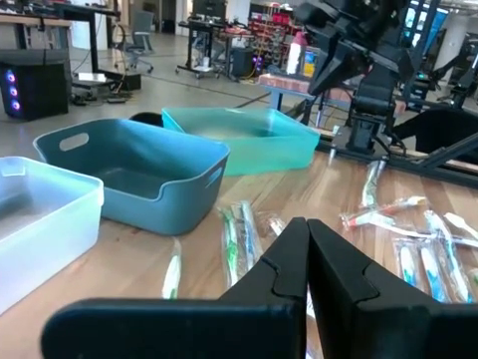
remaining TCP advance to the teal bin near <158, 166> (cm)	36.5
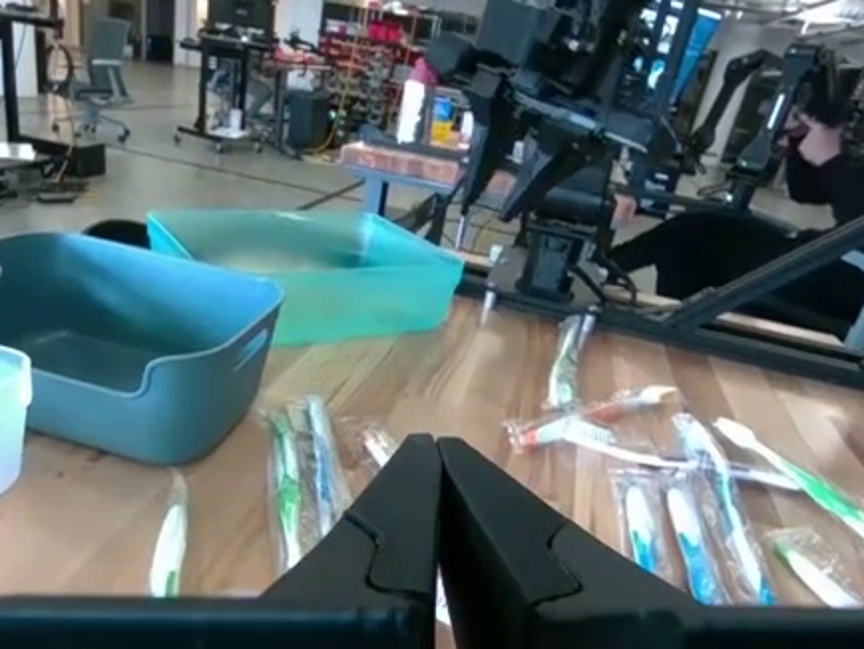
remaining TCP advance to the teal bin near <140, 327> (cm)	36.6
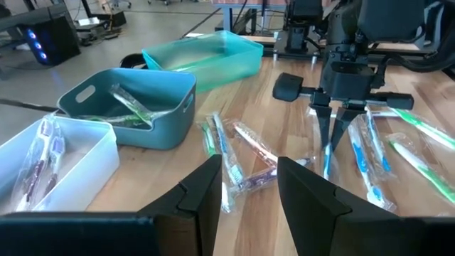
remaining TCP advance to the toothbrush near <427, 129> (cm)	27.2
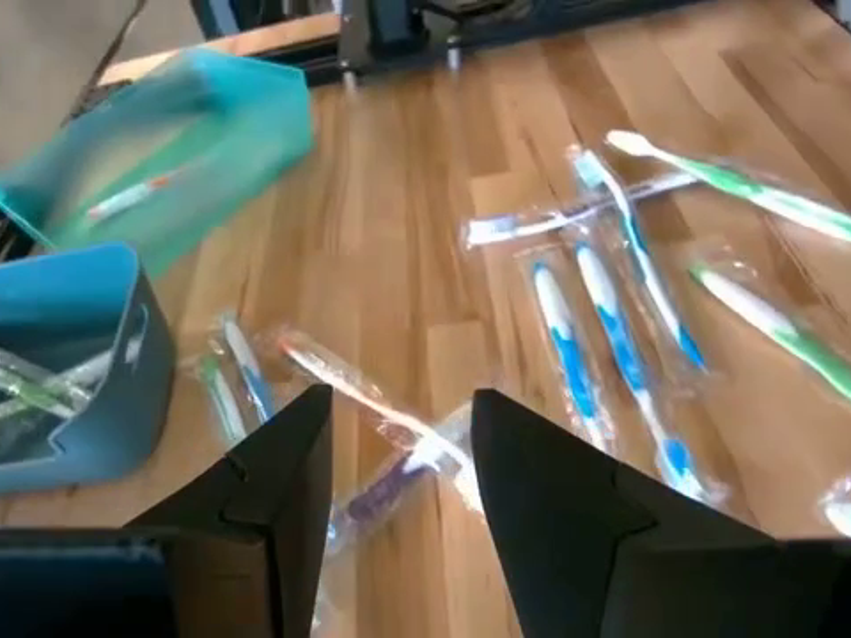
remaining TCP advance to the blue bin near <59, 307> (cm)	29.3
